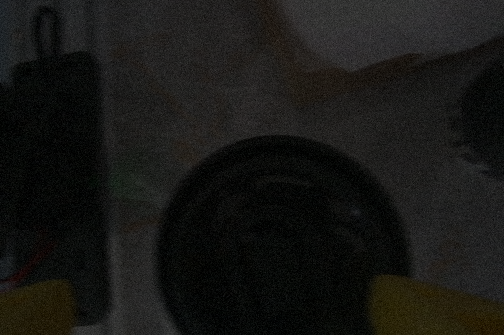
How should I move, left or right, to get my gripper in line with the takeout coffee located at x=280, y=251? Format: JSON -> {"estimate": "right"}
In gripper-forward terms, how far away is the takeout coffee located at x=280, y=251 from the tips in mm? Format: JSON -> {"estimate_mm": 21}
